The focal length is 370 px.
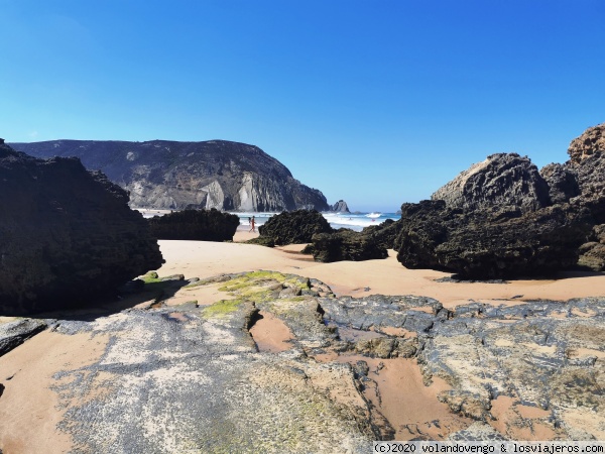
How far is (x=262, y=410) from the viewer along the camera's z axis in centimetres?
296

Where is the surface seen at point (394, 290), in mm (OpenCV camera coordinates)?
(1800, 1229, 7172)

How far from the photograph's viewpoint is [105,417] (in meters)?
2.99

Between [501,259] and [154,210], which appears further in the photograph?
[154,210]

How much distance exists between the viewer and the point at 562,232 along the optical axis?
777cm

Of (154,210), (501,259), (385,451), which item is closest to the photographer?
(385,451)

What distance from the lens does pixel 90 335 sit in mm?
4754

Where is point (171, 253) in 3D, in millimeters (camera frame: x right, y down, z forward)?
(-4872, 997, 13719)

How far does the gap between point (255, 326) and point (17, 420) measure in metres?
2.62

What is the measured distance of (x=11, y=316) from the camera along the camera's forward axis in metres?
5.80

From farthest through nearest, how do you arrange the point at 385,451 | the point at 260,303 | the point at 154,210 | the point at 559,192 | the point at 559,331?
the point at 154,210 > the point at 559,192 > the point at 260,303 > the point at 559,331 > the point at 385,451

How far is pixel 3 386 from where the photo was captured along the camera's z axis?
3607 millimetres

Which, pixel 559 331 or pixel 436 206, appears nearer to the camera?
pixel 559 331

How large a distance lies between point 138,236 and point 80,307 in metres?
1.94

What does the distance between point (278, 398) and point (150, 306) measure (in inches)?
157

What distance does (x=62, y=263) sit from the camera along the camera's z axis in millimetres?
6504

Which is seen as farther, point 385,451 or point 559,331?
point 559,331

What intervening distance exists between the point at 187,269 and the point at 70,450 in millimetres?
8000

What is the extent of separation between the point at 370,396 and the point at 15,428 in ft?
9.73

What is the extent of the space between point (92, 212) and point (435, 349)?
6811mm

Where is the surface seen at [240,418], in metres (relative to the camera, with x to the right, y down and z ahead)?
(-0.48, 1.49, 2.88)

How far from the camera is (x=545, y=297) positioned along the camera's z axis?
6.11 meters

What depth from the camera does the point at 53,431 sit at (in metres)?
2.90
